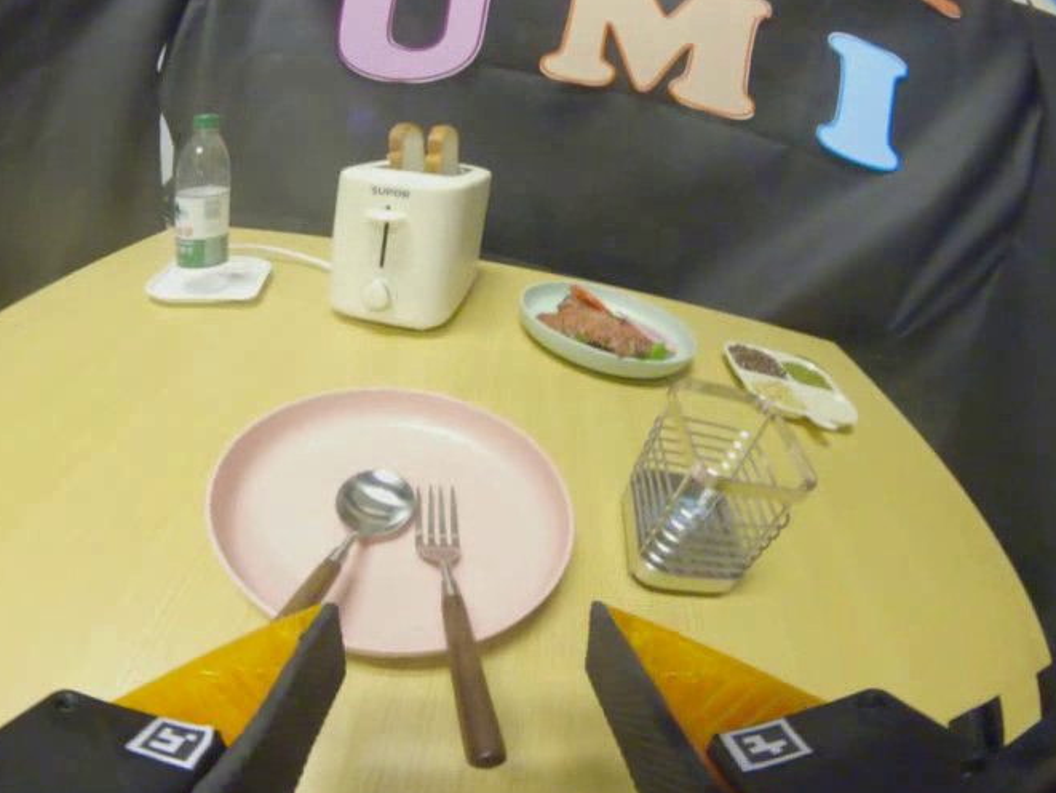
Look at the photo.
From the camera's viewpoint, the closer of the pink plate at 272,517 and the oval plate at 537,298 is the pink plate.
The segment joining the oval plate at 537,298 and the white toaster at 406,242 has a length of 20.0 cm.
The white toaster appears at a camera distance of 44.0 cm.
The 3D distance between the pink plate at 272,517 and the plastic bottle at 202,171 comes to 41.4 cm.
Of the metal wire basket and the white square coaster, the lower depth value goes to the metal wire basket.
